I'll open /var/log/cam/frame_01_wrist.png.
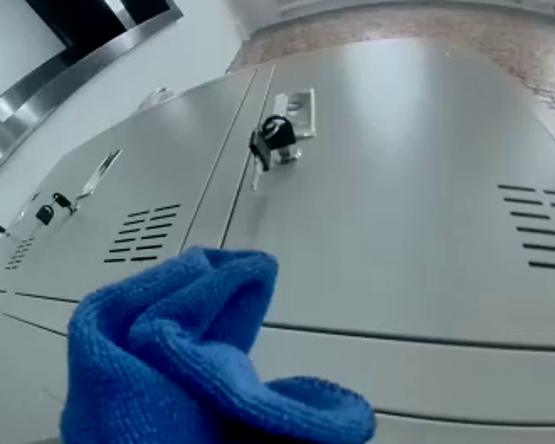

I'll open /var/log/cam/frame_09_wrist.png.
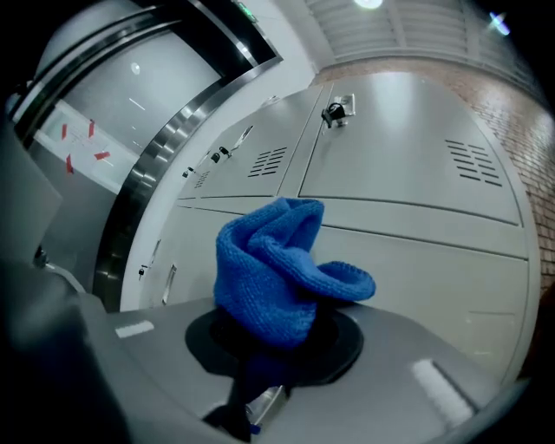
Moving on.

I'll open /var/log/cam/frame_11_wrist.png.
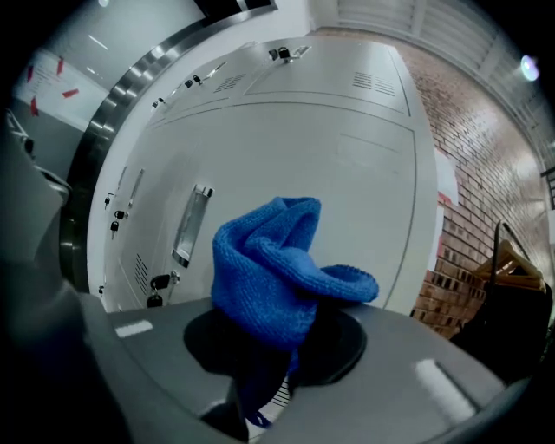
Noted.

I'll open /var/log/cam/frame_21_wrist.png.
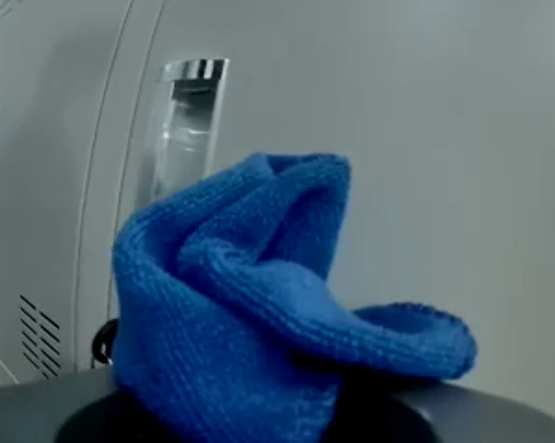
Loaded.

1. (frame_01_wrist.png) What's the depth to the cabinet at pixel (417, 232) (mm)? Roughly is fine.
Its depth is about 144 millimeters.
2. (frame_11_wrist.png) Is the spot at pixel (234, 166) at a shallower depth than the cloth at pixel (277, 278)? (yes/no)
No
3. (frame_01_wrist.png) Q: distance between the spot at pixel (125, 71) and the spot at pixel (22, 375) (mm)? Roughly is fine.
1225 millimeters or so.
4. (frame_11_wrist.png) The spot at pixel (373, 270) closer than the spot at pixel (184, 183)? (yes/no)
Yes
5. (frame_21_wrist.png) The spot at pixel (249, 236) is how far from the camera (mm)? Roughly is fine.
The depth is 70 millimeters.
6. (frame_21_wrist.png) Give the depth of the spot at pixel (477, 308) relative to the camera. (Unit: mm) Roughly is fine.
85 millimeters, roughly.
